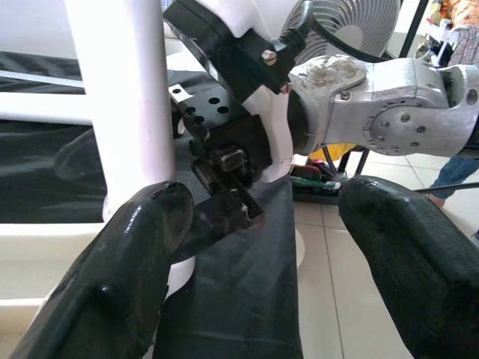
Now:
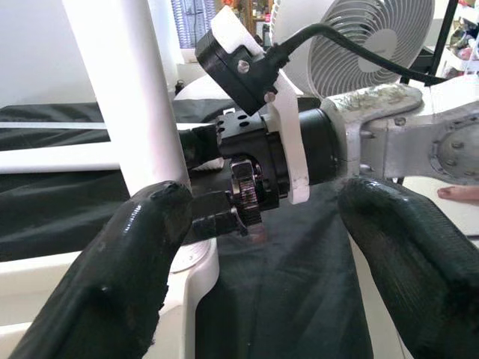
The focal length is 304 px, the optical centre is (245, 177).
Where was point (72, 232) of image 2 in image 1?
[17, 179]
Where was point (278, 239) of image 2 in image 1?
hidden
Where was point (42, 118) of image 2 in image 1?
out of view
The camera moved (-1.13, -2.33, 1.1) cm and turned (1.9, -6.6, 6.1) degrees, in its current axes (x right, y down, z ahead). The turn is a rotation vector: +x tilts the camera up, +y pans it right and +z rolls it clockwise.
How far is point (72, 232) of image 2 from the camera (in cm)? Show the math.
In image 1: (17, 179)
Lens distortion: small
Without the rotation = (17, 179) rotated by (-1.9, 6.6, -6.1) degrees = (69, 209)
Shift in y = 209 - 232 = -23 px
Pixels from centre = 209 - 177 = 32 px
Depth = (focal length · move down - pixels from centre · move ahead) / shift = (304 · (-2.33) - 32 · 1.1) / (-23) = (-708.32 - 35.2) / (-23) = -743.52 / (-23) = 32.3 cm
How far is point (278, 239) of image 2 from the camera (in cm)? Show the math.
In image 1: hidden, so can't triangulate
Estimated depth ≈ 29.9 cm
